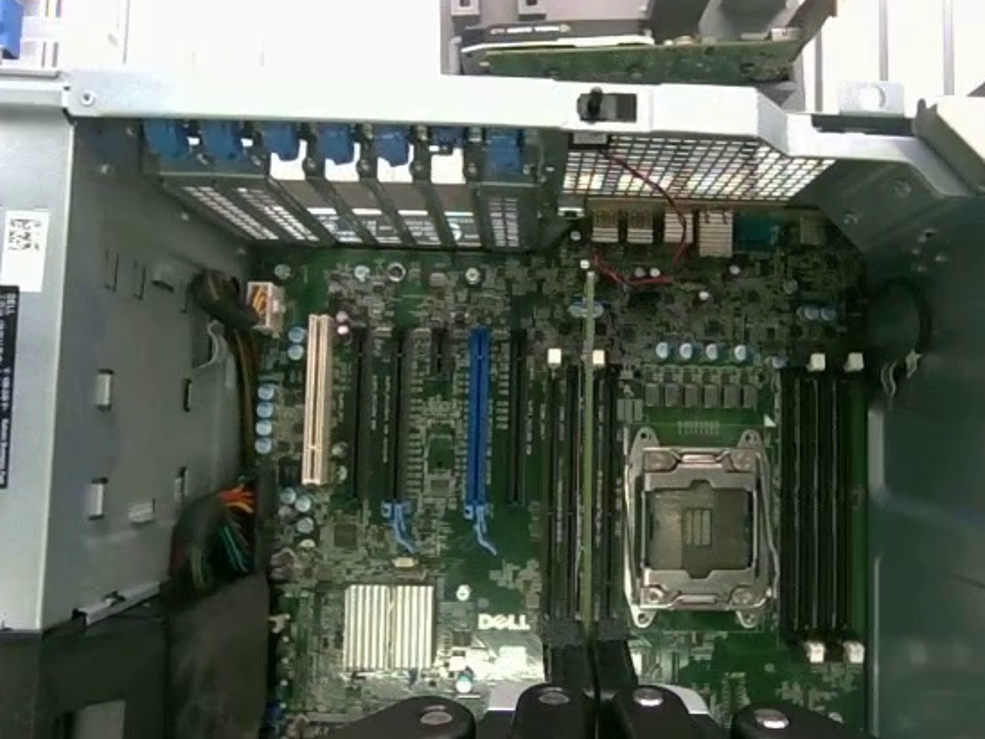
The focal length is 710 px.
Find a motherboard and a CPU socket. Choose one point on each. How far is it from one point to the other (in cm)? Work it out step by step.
Motherboard: at (610, 376), depth ~ 37.1 cm
CPU socket: at (698, 534), depth ~ 36.8 cm
Offset in the image plane ~ 9.4 cm
Depth offset = 37.1 - 36.8 = 0.3 cm
Total distance = sqrt(offset in the image plane**2 + depth offset**2) = sqrt(9.4**2 + 0.3**2) = 9.4 cm
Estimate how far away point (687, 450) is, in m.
0.37
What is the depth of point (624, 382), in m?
0.37
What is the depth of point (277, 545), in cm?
36.3
